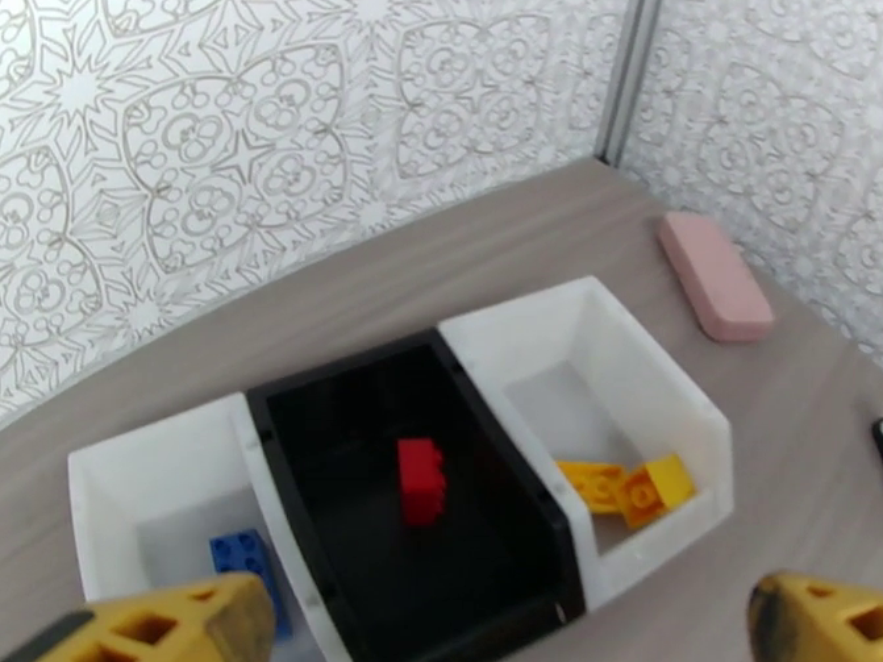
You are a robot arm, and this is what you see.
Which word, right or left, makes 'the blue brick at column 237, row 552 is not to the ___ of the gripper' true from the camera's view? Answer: right
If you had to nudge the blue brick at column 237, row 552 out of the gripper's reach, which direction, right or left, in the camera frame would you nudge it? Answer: left
